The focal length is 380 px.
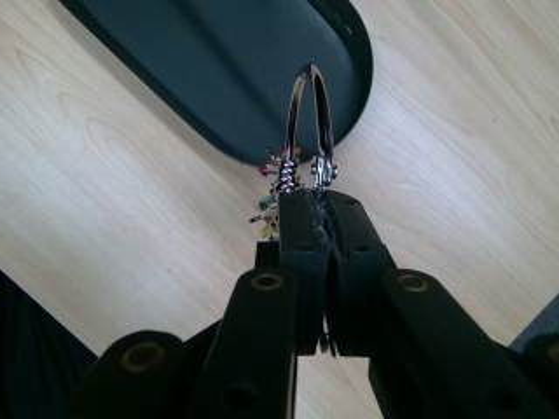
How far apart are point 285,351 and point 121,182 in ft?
0.961

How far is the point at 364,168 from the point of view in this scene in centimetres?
32.6

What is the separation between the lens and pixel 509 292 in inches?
13.39

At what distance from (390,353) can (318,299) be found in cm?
2.0

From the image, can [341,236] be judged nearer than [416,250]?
Yes

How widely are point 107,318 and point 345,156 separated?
0.243m

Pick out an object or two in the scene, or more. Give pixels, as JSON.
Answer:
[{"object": "ring", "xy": [310, 123]}, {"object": "tags", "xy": [269, 198]}]

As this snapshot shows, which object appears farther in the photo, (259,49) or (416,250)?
(416,250)

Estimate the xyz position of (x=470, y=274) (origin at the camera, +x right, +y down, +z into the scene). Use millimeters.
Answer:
(172, 59, 337)

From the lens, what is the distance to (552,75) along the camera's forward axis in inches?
13.06

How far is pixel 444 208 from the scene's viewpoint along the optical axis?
13.08 inches

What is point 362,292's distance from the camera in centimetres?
8.3

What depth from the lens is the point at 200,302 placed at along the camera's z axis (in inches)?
12.72

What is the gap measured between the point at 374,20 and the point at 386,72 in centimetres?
4.5

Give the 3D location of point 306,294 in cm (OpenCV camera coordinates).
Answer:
(0.6, 1.9, 8.3)

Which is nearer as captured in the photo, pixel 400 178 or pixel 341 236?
pixel 341 236

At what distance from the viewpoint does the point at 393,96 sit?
0.324m

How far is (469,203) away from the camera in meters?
0.333
